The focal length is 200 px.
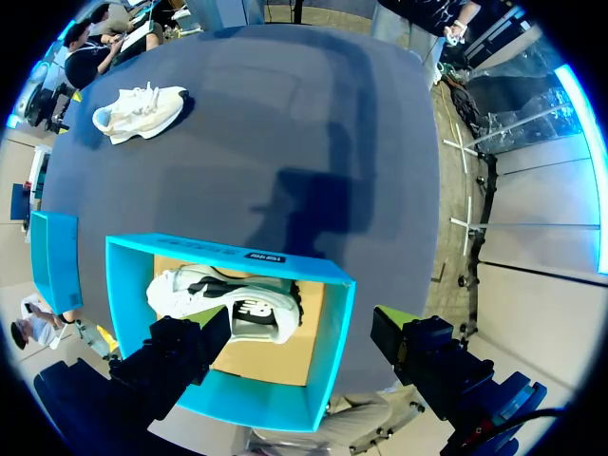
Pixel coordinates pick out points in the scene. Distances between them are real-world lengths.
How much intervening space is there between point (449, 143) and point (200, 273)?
176.5 centimetres

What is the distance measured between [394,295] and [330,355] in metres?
0.20

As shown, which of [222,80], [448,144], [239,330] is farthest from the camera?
[448,144]

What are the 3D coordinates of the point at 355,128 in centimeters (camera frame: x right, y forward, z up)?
(10.7, 35.8, 20.9)

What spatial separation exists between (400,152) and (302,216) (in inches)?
9.79

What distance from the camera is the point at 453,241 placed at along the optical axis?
3.861 feet

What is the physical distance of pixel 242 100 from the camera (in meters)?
0.35

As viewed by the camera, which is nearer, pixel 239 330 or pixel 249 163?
pixel 239 330

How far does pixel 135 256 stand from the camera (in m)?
0.28

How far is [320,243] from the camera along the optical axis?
35.7 centimetres

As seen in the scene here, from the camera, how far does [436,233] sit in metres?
0.37

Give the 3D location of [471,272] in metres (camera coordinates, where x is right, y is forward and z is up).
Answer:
(1.371, 1.177, -0.323)

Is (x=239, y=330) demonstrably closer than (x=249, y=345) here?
Yes

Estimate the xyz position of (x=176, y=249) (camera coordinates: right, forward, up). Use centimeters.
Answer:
(-16.4, 22.4, -2.2)

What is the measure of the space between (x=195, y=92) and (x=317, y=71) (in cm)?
29.2

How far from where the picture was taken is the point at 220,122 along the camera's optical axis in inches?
13.58

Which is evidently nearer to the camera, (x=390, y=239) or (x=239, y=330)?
(x=239, y=330)

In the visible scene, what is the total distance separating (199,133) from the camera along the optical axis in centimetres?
34.3

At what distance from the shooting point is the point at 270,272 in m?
0.21

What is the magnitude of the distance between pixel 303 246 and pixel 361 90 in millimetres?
370

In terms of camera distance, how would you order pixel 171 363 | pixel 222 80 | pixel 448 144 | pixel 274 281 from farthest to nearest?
pixel 448 144, pixel 222 80, pixel 274 281, pixel 171 363

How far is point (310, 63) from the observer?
0.35 metres

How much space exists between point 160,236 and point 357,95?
1.637 feet
